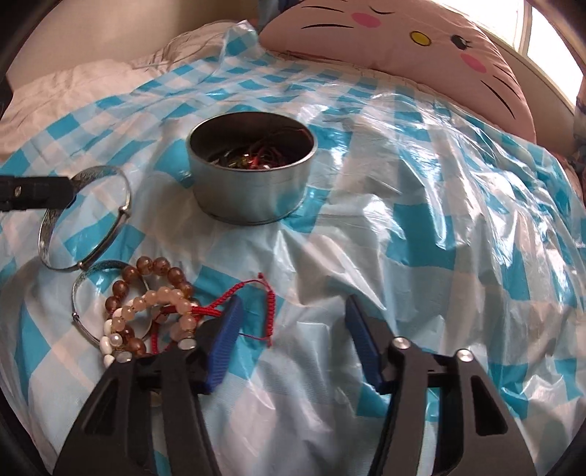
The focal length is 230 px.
How far does the round metal tin seen at (253, 194) lie from the point of view of this shot (centimetres)? 14
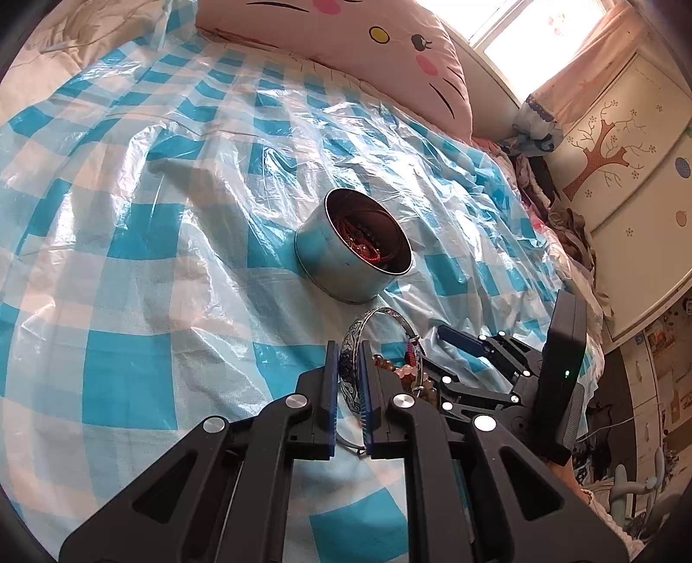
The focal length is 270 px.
How far does the point at (546, 375) lie from the point of view of this shot (centimetres)? 12
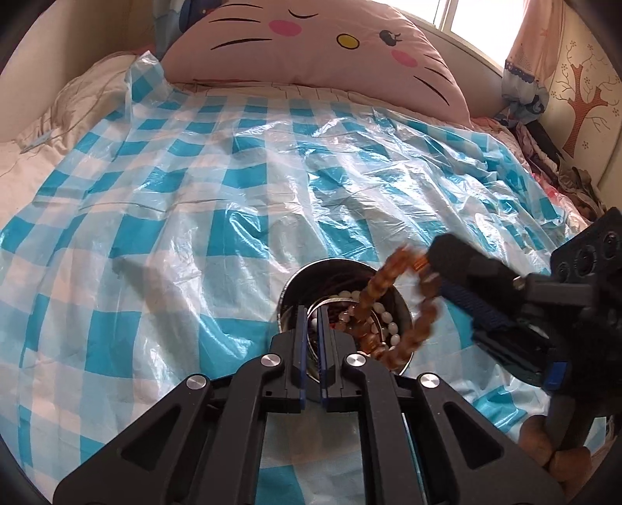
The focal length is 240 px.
How far does the round metal tin seen at (404, 311) lie from the point of view of this shot (centimetres)? 16
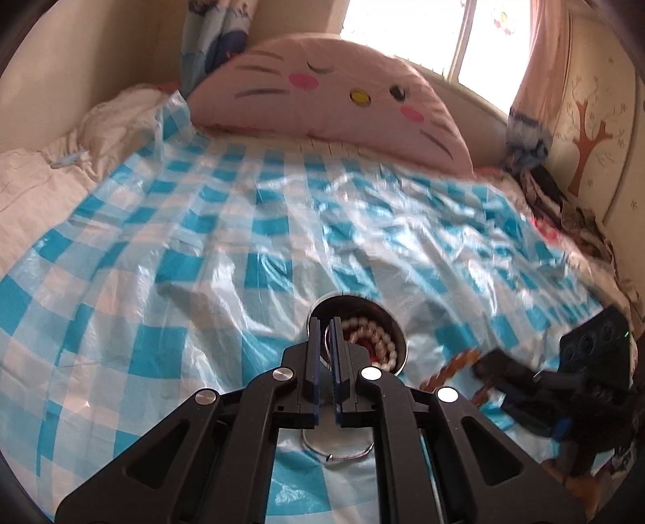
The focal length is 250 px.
How far does the bed seen at (226, 258) lie from the point of view of this shot (centimetres)? 28
